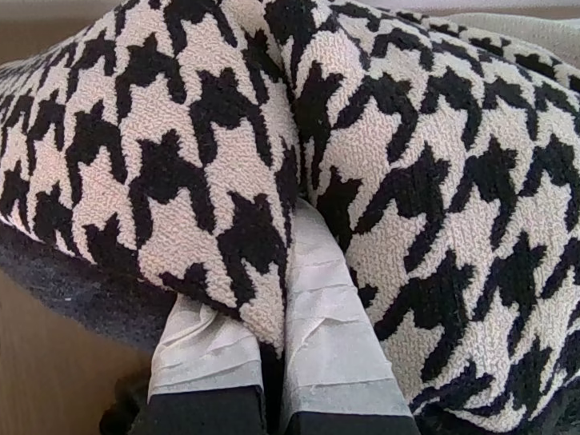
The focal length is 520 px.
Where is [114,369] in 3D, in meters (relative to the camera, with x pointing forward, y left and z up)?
(0.651, 0.228, -0.198)

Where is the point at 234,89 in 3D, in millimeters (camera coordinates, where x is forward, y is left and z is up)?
(114, 12, 28)

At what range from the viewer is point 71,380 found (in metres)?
0.613

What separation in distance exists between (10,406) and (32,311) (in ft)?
0.383

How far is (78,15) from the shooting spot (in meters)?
0.560

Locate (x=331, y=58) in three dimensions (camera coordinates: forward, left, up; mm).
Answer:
(118, -8, 34)

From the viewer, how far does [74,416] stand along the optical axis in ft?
2.041

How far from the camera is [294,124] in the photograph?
12.0 centimetres

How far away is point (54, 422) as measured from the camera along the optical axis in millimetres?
607

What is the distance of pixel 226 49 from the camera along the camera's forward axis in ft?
0.385

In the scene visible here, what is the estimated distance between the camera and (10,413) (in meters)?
0.570

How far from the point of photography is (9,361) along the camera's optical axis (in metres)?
0.561

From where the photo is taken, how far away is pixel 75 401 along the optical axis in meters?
0.623
